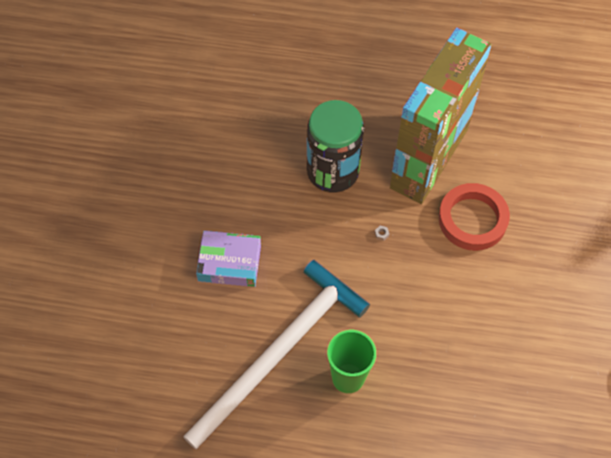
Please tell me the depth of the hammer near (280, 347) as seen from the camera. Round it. About 5 feet from the camera.
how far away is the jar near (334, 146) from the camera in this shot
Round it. 5 feet, roughly.
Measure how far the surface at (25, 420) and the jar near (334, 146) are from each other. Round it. About 2 feet apart.
